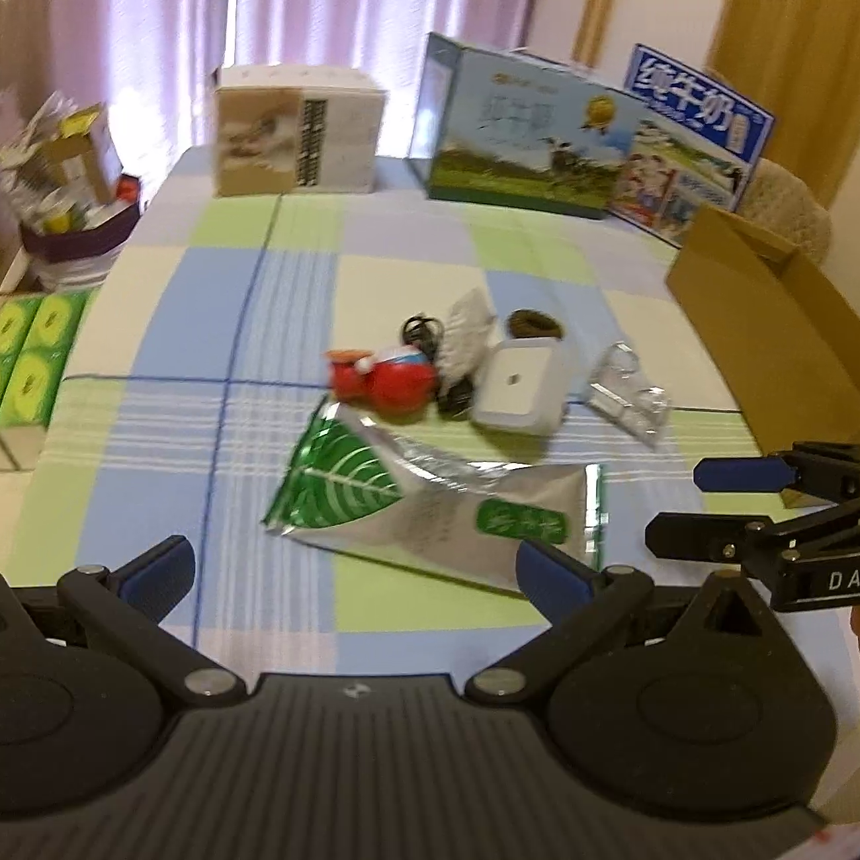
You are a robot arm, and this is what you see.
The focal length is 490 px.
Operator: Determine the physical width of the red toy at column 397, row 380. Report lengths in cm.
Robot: ~4.2 centimeters
